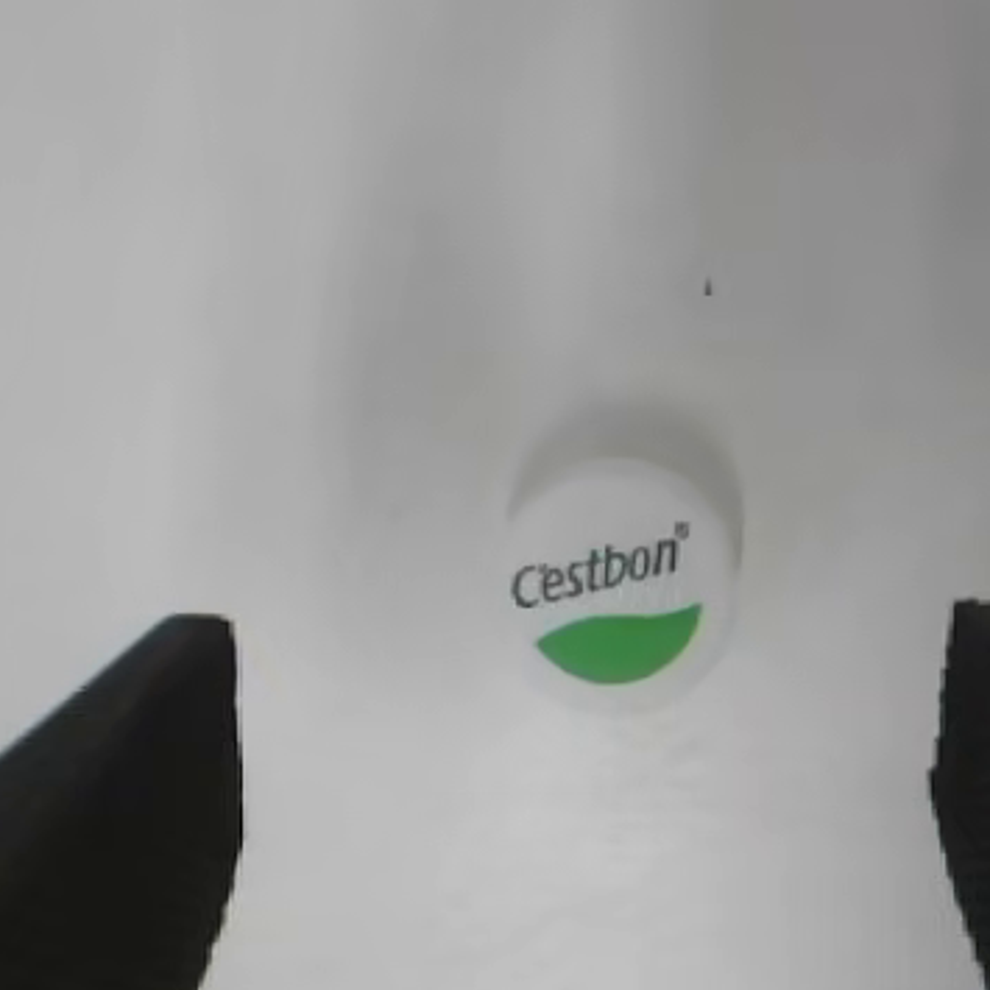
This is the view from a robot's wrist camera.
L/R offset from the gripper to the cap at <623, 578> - Right by 0.2 in.
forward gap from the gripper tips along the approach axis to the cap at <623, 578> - 1.8 in.
